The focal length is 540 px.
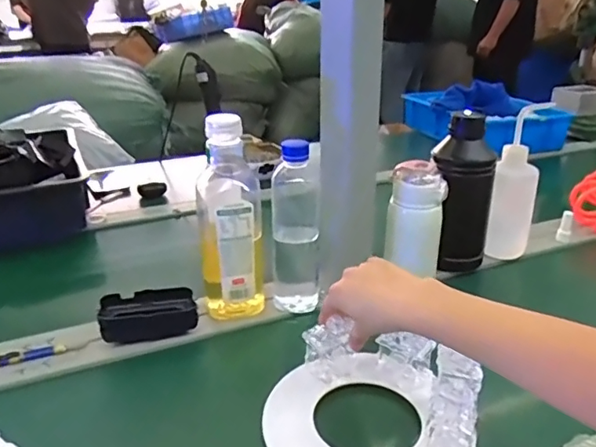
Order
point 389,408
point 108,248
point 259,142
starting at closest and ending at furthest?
point 389,408 < point 108,248 < point 259,142

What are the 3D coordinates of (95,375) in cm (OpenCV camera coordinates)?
(-22.2, 16.6, 59.0)

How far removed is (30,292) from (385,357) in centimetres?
61.7

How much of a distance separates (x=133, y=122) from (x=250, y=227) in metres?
1.932

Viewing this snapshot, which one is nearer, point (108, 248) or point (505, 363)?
point (505, 363)

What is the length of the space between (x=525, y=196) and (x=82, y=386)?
0.633 metres

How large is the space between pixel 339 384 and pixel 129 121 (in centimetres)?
205.8

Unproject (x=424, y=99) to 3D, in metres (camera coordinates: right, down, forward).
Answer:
(0.348, -0.342, 1.483)

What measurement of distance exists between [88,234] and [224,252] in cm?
40.3

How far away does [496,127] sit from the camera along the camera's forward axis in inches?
52.60

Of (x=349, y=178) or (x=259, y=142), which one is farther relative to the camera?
(x=259, y=142)

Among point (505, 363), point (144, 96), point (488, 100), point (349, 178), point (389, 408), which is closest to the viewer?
point (505, 363)

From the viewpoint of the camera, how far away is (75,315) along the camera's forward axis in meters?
0.915

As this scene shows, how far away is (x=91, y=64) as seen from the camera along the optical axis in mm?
2396

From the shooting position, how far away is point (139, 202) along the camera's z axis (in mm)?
1018

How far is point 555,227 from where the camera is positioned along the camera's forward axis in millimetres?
887

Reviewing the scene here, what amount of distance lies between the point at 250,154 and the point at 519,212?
60.8cm

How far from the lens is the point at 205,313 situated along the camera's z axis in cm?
66.8

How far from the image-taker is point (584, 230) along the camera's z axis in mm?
882

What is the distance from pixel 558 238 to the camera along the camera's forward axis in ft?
2.835

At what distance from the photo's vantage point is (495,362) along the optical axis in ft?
1.260

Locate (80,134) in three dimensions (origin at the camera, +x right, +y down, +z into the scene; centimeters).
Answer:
(-63.1, -25.8, 156.3)

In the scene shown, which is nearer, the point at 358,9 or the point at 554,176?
the point at 358,9
